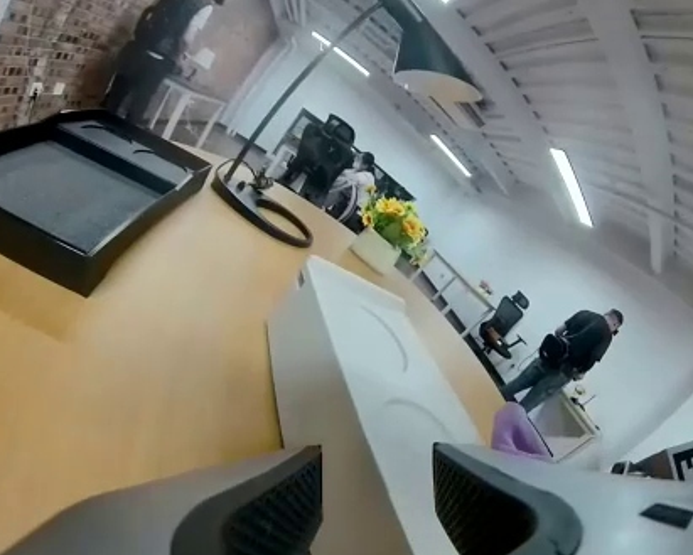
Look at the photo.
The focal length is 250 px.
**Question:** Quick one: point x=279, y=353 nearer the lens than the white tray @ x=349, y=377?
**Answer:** no

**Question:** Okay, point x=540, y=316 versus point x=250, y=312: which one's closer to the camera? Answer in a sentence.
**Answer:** I'd say point x=250, y=312.

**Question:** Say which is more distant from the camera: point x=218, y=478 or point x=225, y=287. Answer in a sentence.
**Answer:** Point x=225, y=287 is the more distant one.

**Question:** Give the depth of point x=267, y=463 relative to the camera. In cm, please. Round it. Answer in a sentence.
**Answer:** It's roughly 8 centimeters from the lens.

